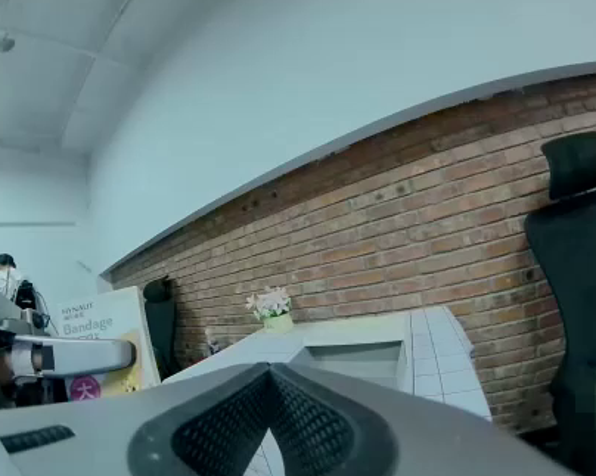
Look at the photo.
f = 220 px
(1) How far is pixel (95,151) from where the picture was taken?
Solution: 225.3 centimetres
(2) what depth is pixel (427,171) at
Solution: 78.3 centimetres
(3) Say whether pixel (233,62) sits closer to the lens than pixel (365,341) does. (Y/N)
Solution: N
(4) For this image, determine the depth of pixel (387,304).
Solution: 84.0 centimetres
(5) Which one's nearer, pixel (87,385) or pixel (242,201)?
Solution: pixel (87,385)
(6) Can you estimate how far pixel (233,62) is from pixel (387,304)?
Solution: 142.2 centimetres
